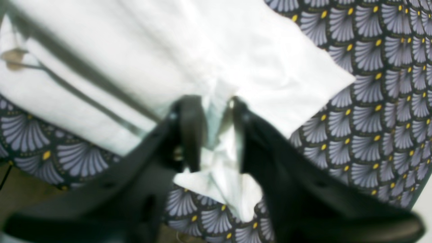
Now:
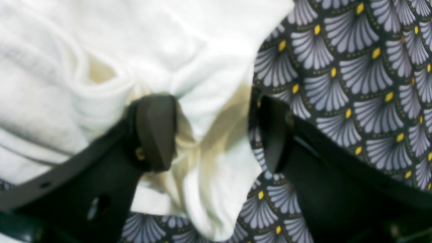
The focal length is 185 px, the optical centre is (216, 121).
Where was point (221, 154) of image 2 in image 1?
hidden
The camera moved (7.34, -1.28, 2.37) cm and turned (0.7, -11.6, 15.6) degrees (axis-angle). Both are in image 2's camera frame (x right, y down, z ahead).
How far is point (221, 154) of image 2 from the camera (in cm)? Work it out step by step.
In image 1: hidden, so can't triangulate
Depth by eye ≈ 11.9 cm
